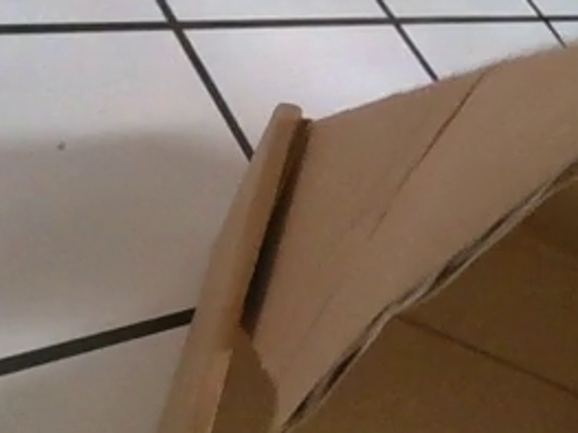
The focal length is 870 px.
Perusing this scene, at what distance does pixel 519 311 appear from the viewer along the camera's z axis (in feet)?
0.824

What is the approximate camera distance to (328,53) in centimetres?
31.3

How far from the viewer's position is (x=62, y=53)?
256 mm

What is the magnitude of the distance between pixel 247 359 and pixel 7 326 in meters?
0.057

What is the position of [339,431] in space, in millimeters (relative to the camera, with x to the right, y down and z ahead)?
(13, 54, 216)

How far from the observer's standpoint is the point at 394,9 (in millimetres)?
351

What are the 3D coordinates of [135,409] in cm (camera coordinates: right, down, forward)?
(-3.4, 4.4, 19.7)

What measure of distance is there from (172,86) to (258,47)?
0.042m

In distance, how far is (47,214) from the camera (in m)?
0.219

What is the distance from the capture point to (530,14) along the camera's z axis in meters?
0.401

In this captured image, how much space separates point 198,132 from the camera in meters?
0.260

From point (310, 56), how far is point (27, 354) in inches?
6.17

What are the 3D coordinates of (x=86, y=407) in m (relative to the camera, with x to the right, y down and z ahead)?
(-0.044, 0.042, 0.193)

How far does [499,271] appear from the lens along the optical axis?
0.812ft

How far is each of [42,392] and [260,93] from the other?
128mm

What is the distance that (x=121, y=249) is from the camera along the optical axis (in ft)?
0.730
